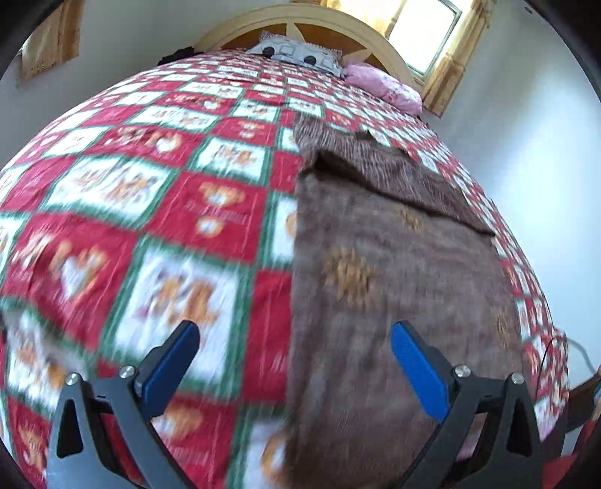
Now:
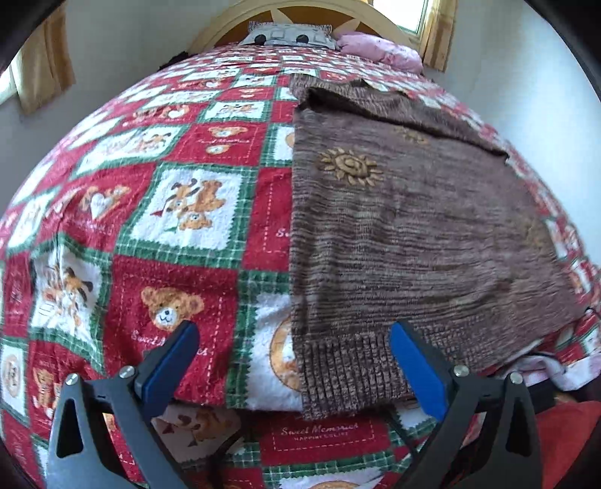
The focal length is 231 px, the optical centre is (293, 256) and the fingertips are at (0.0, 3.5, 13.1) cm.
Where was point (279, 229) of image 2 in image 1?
[276, 359]
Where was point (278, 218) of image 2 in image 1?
[275, 345]
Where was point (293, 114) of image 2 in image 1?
[296, 180]
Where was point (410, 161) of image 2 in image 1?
[406, 262]
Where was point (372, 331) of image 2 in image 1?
[353, 442]
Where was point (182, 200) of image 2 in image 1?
[170, 303]
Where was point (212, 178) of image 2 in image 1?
[204, 274]
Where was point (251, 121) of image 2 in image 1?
[249, 182]
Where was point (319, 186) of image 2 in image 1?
[318, 310]
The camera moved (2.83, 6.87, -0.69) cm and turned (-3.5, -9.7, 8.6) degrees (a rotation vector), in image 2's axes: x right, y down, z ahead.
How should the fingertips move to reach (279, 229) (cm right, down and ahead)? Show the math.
Match in image 1: (276, 359)
Lens distortion: small
With the camera's turn undone = (276, 359) rotated by (3.5, 9.7, -8.6) degrees = (329, 342)
Disparity in y = 342 - 229 = 113 px
Pixels from centre = 342 - 256 = 86 px
Depth = (focal length × move down - pixels from centre × move ahead) / disparity = (231 × 6.87 - 86 × (-0.69)) / 113 = (1586.97 - (-59.34)) / 113 = 1646.31 / 113 = 14.6 cm
Right of the camera = (x - centre x) × depth / focal length = (279 - 293) × 14.6 / 231 = -0.9 cm
Down from the camera = (y - centre y) × depth / focal length = (229 - 256) × 14.6 / 231 = -1.7 cm
Offset = (right, down, depth) - fingertips = (-0.9, -1.7, 14.6) - (0.0, 3.5, 13.1) = (-0.9, -5.2, 1.5) cm
Is that point where the fingertips would close? no
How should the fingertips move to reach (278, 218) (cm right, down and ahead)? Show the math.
Match in image 1: (275, 345)
Lens distortion: small
With the camera's turn undone = (275, 345) rotated by (3.5, 9.7, -8.6) degrees = (326, 328)
Disparity in y = 328 - 218 = 110 px
Pixels from centre = 328 - 256 = 72 px
Depth = (focal length × move down - pixels from centre × move ahead) / disparity = (231 × 6.87 - 72 × (-0.69)) / 110 = (1586.97 - (-49.68)) / 110 = 1636.65 / 110 = 14.9 cm
Right of the camera = (x - centre x) × depth / focal length = (278 - 293) × 14.9 / 231 = -1.0 cm
Down from the camera = (y - centre y) × depth / focal length = (218 - 256) × 14.9 / 231 = -2.5 cm
Offset = (right, down, depth) - fingertips = (-1.0, -2.5, 14.9) - (0.0, 3.5, 13.1) = (-1.0, -6.0, 1.8) cm
Is that point where the fingertips would close? no
